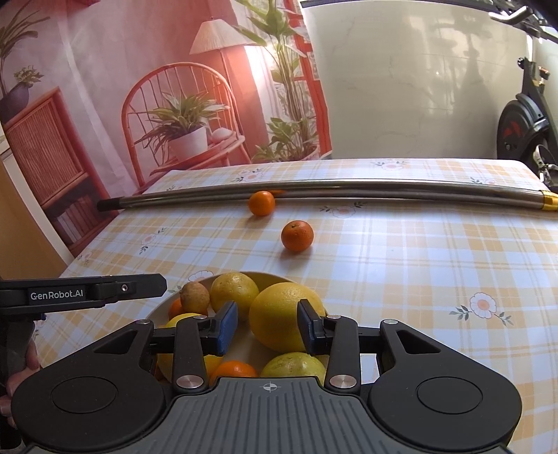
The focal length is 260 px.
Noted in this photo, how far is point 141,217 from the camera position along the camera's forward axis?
19.65 inches

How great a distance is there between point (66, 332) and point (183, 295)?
0.253 metres

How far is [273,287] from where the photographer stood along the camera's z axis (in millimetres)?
199

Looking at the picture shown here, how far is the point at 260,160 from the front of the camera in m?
1.019

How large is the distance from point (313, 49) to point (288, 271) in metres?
1.148

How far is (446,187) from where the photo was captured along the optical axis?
285 mm

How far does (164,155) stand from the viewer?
76.5 cm

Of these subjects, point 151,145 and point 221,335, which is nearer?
point 221,335

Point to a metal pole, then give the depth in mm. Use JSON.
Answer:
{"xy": [348, 190], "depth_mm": 349}

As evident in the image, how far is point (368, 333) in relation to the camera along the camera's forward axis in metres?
0.086

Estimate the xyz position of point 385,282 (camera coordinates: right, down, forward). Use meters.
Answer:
(0.117, 0.037, 0.238)

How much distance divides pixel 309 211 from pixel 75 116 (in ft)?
2.286

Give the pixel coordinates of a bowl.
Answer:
(268,278)

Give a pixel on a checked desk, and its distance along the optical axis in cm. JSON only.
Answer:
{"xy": [418, 265], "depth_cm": 23.9}

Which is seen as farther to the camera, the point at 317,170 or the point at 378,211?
the point at 317,170

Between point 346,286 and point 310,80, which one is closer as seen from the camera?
point 346,286

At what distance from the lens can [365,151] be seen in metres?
1.309

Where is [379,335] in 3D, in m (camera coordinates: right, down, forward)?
(0.041, 0.033, 0.085)

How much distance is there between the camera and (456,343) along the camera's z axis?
0.165m

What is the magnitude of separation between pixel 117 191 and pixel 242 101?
0.545m
